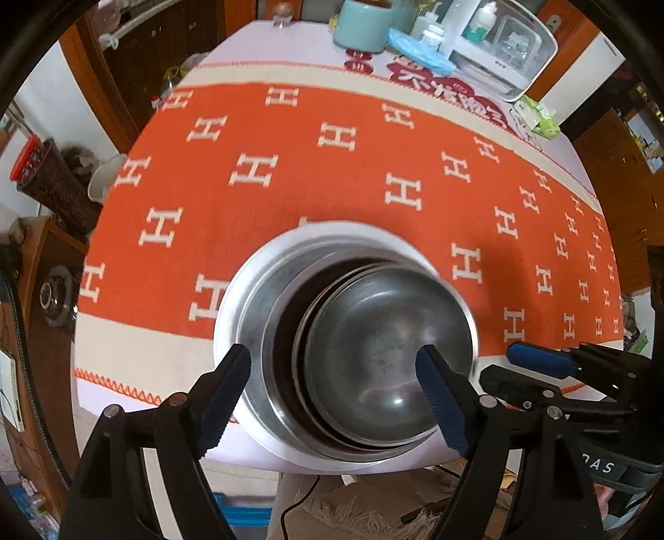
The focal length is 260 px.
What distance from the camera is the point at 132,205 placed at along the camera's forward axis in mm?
222

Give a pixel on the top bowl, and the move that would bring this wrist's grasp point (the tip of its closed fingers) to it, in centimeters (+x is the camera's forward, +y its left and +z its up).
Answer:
(385, 357), offset (1.8, -3.4, -1.2)

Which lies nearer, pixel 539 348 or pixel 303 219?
pixel 539 348

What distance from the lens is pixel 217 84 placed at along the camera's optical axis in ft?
0.940

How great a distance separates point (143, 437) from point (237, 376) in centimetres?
5.0

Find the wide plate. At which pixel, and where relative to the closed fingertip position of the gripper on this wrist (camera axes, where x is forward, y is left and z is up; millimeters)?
(232, 316), offset (67, 80, 6)

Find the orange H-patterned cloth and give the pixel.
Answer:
(332, 174)

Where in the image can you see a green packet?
(541, 116)

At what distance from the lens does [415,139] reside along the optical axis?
30.9 centimetres

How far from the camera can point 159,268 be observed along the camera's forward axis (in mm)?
213

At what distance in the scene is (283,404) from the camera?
14.7 centimetres

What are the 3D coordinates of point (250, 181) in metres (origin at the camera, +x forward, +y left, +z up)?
(0.251, 0.086, 0.107)

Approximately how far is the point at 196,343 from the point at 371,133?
0.322 meters

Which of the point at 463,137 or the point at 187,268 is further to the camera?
the point at 463,137

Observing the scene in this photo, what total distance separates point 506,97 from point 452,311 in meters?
0.702

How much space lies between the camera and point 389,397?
14.3 cm

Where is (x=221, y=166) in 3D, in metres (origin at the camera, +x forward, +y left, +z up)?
(0.250, 0.124, 0.131)

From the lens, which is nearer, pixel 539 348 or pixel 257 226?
pixel 539 348

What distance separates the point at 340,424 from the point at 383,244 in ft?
0.539

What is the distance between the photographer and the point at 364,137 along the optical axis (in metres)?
0.292

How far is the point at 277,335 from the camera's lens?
0.509 ft
